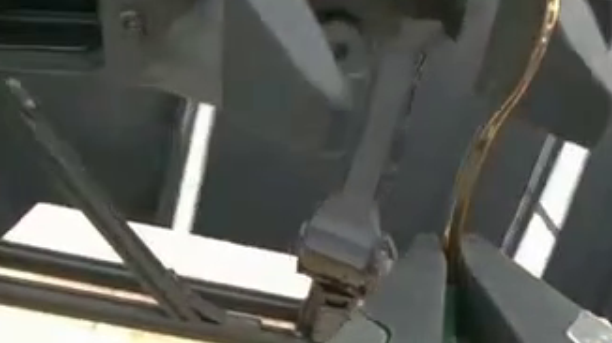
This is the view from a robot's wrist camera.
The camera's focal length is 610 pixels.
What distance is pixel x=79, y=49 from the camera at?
14.9 centimeters.
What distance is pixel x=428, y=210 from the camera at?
149.9 centimeters.
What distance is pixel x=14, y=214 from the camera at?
81.5 centimeters.
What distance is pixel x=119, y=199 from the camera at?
150.5 centimeters.
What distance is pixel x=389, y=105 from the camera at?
52.0 centimeters.
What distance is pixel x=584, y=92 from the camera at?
11.0 centimeters.
